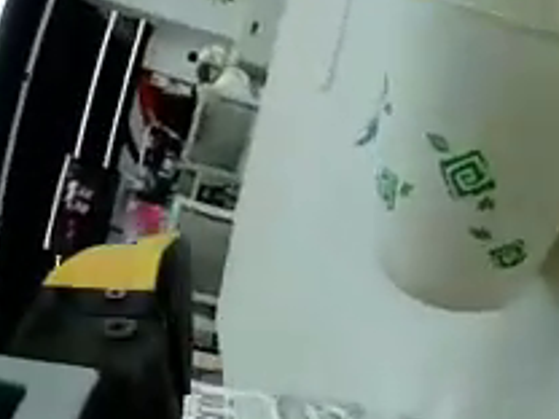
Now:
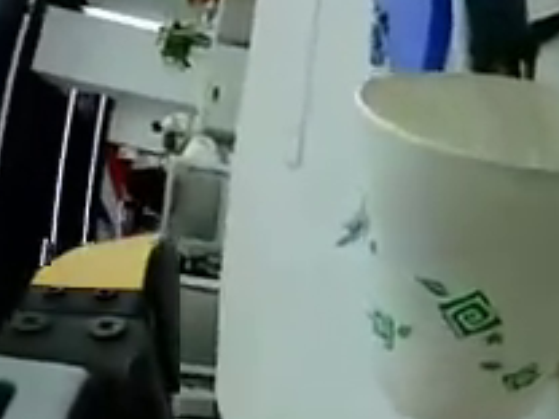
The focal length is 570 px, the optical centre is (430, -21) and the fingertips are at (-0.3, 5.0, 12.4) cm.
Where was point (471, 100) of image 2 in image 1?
out of view
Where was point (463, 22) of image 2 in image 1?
out of view
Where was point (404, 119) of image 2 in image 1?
out of view
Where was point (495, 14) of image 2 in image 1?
out of view
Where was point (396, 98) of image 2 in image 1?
out of view
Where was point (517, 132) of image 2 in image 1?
[529, 15]
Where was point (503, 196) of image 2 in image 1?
[511, 58]
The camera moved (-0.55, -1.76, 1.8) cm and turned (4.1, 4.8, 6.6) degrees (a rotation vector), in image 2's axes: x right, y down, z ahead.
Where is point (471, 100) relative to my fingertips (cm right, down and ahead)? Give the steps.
In image 1: out of view, so can't triangulate
Depth by eye ≈ 14.6 cm
Right of the camera = (x - centre x) × depth / focal length = (471 - 430) × 14.6 / 570 = 1.1 cm
Down from the camera = (y - centre y) × depth / focal length = (100 - (-21)) × 14.6 / 570 = 3.1 cm
From the fingertips = (right, down, depth) - fingertips = (1.1, 3.1, 14.6) - (-0.3, 5.0, 12.4) = (1.4, -1.9, 2.2) cm
Between the fingers? no
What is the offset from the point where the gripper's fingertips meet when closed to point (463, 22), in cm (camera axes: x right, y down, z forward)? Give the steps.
In image 1: out of view, so can't triangulate
Depth by eye ≈ 20.4 cm
Right of the camera = (x - centre x) × depth / focal length = (463 - 430) × 20.4 / 570 = 1.2 cm
Down from the camera = (y - centre y) × depth / focal length = (22 - (-21)) × 20.4 / 570 = 1.5 cm
From the fingertips = (right, down, depth) - fingertips = (1.2, 1.5, 20.4) - (-0.3, 5.0, 12.4) = (1.5, -3.5, 8.0) cm
Between the fingers? no
